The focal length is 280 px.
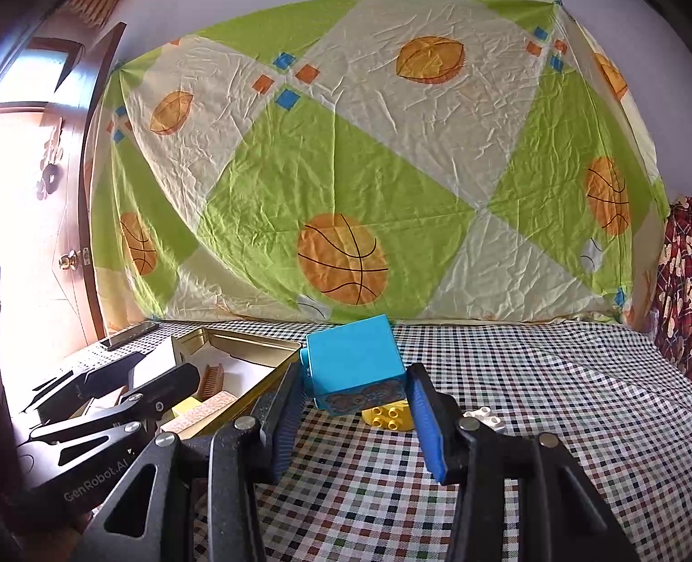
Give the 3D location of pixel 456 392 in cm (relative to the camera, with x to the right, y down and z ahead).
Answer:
(12.6, 12.7, 28.3)

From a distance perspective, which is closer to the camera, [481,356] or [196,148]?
[481,356]

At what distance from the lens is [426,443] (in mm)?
73

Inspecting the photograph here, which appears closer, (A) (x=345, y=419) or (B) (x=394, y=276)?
(A) (x=345, y=419)

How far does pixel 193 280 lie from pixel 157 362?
1.551 feet

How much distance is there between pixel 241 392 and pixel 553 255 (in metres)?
0.542

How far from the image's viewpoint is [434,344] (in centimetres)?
41.4

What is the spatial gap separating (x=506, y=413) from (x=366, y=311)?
303 millimetres

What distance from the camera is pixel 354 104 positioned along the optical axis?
415 mm

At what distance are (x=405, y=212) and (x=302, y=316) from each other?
27.8 centimetres

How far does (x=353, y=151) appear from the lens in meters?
0.432

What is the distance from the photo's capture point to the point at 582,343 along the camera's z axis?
32.5cm

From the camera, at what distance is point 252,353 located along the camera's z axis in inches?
14.65

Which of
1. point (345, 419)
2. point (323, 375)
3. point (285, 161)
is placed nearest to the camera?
point (323, 375)

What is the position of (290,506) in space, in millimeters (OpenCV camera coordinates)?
(-43, 164, 152)

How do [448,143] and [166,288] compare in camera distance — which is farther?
[166,288]

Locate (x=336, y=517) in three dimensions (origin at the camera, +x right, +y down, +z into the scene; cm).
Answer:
(-0.8, 16.5, 14.2)

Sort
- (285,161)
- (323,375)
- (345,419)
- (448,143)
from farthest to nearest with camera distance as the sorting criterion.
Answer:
(285,161) > (448,143) > (345,419) > (323,375)

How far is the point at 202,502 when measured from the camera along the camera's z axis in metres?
0.142

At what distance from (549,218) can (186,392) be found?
54.8cm

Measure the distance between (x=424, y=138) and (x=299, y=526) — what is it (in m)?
0.517

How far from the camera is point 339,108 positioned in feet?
1.377

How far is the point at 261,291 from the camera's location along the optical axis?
53.6cm
